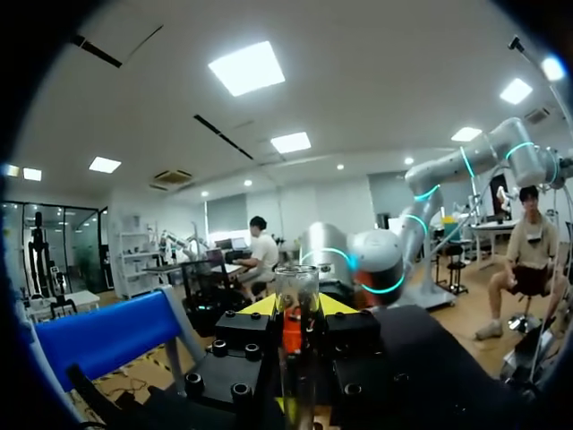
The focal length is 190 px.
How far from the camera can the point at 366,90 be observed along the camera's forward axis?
1755mm

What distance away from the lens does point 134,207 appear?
333.3 cm

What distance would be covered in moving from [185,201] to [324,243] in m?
6.14

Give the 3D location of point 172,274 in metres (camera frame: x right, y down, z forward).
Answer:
(-3.287, 1.339, 4.162)

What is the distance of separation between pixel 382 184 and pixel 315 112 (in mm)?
3552

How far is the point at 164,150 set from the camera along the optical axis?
92.60 inches

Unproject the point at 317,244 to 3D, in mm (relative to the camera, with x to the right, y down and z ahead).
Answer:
(41, 38, 362)

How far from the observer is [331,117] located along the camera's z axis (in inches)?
95.05

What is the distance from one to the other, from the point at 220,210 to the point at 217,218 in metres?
0.27

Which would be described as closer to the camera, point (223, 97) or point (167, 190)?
point (223, 97)

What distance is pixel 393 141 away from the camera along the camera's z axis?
128.31 inches

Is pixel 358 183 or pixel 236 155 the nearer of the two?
pixel 236 155

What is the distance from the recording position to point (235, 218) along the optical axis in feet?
19.08

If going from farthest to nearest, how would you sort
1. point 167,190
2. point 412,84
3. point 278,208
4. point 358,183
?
point 278,208 > point 358,183 > point 167,190 > point 412,84

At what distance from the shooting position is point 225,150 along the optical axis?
296.7 cm

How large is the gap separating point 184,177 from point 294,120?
2831mm

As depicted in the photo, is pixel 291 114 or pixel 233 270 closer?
pixel 233 270

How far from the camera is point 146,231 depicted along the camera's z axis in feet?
11.86

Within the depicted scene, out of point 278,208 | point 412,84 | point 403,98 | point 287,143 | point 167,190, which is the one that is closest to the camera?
point 412,84

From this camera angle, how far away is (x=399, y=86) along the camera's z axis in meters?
1.60

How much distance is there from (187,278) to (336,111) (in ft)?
8.68

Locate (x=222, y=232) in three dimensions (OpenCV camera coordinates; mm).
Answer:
(-2382, 268, 5850)

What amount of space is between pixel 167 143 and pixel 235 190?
3128mm
